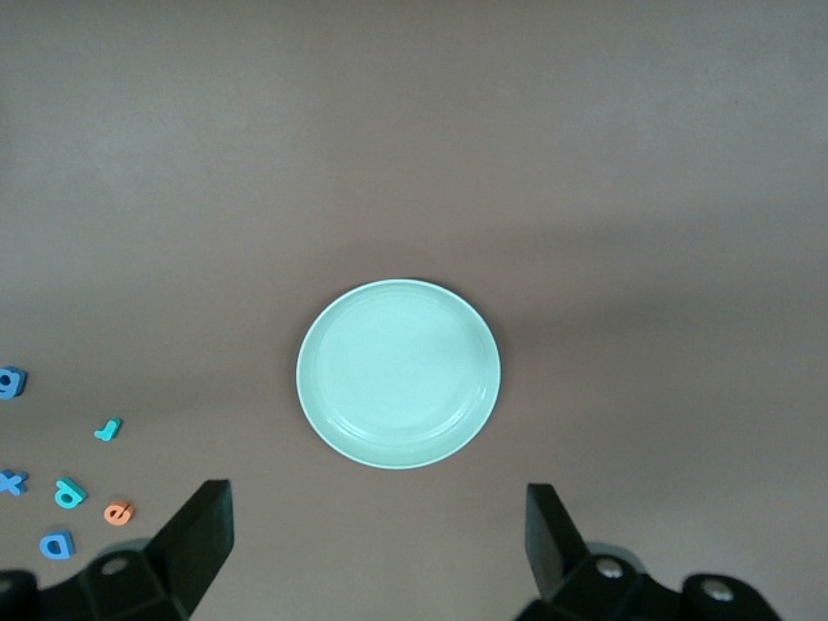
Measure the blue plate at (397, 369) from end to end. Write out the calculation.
True span ≈ 19.8 cm
Edge pixels: (296, 374), (500, 374)
Apparent span = 500 - 296 = 204 px
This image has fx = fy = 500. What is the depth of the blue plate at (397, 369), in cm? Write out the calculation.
Distance = focal length · true span / apparent span = 500 · 19.8 / 204 = 48.5 cm
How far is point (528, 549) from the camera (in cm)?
14.8
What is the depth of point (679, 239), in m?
0.487
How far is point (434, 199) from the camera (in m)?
0.466
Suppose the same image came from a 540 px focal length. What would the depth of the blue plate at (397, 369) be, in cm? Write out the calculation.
Distance = focal length · true span / apparent span = 540 · 19.8 / 204 = 52.4 cm
